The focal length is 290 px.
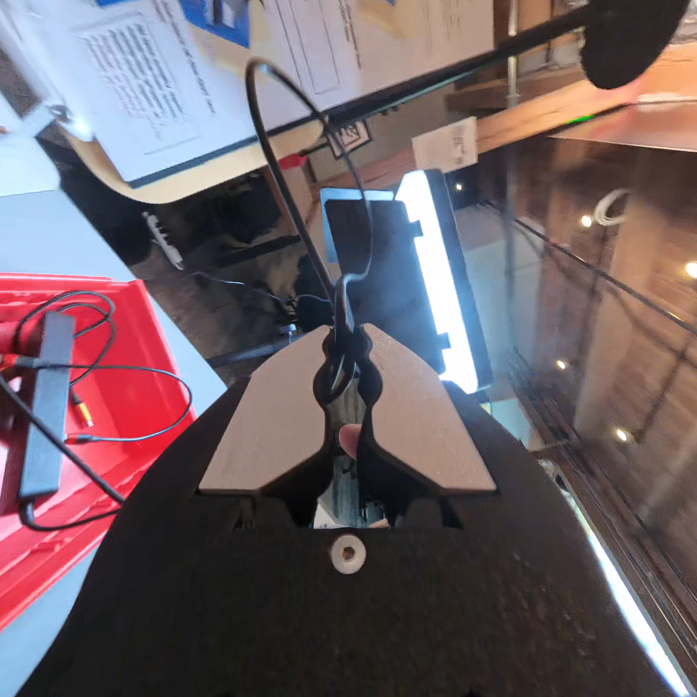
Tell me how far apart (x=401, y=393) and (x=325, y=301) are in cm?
206.8

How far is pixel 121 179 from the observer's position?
26.9 centimetres

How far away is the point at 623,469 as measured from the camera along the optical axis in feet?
12.725

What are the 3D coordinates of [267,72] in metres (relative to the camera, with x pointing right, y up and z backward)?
(-0.073, 0.248, -0.262)

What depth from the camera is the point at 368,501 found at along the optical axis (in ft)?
12.573

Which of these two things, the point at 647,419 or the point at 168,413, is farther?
the point at 647,419

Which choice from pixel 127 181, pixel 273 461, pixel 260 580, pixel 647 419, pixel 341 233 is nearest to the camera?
pixel 260 580

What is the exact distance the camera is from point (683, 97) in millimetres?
1639

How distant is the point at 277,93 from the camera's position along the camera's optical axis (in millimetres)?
278

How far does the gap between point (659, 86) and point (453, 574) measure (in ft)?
9.739

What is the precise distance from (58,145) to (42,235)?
4.001ft

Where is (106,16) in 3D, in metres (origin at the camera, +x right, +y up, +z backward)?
(-0.184, 0.252, -0.222)

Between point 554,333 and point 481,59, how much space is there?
5.343m

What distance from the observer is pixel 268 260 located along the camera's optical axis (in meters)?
2.826

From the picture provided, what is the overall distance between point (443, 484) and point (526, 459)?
2.2 centimetres

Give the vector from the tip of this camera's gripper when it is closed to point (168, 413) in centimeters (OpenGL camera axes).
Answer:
(-21.7, -8.7, -20.9)

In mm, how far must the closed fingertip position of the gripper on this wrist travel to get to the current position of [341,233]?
130

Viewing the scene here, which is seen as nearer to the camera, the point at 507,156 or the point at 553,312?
the point at 507,156

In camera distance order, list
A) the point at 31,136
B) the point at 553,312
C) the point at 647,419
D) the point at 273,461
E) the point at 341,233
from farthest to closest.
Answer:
the point at 553,312 > the point at 647,419 > the point at 31,136 > the point at 341,233 > the point at 273,461

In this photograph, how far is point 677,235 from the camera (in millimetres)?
2423

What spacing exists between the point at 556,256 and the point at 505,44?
4.097m

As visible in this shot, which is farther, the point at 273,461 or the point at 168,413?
the point at 168,413

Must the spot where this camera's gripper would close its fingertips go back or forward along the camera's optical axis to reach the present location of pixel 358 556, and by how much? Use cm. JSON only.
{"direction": "back", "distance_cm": 9.3}

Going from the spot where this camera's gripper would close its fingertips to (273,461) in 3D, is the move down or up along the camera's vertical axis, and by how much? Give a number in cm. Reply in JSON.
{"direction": "down", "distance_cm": 3.5}

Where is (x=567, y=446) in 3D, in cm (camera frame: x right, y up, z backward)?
(352.1, -157.5, -470.8)

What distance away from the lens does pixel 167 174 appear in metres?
0.275

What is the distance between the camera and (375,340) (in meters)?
0.114
